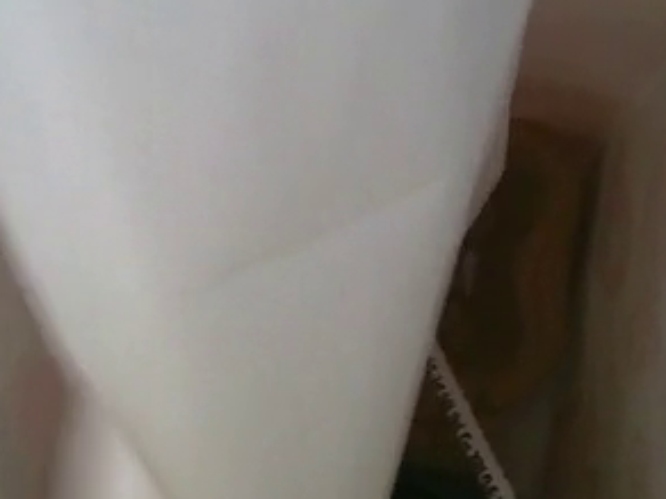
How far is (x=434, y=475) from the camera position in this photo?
0.23 m

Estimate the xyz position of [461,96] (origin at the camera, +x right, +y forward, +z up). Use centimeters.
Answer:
(1.0, 7.5, 1.3)

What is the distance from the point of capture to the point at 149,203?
7.2 centimetres

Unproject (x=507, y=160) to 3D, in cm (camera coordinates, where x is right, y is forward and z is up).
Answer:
(5.8, 30.7, 3.0)

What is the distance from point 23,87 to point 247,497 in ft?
0.13

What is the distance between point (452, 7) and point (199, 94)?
0.86 inches

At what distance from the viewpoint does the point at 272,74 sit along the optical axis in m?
0.07

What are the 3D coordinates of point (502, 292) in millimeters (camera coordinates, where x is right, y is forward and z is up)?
(56, 306, -15)

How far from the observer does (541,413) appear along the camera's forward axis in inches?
12.18

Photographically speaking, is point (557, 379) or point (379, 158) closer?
point (379, 158)

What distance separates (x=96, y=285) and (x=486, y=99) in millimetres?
36

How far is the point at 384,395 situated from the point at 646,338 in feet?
0.56

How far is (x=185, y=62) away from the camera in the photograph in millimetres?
71

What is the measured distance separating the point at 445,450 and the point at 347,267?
171 mm

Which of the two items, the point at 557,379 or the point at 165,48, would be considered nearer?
the point at 165,48

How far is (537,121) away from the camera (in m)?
0.30

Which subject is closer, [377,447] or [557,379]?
[377,447]

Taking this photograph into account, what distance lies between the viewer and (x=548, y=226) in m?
0.30

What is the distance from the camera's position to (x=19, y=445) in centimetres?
14.8

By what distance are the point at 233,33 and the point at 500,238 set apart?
0.804 ft

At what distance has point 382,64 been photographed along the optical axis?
0.07 m
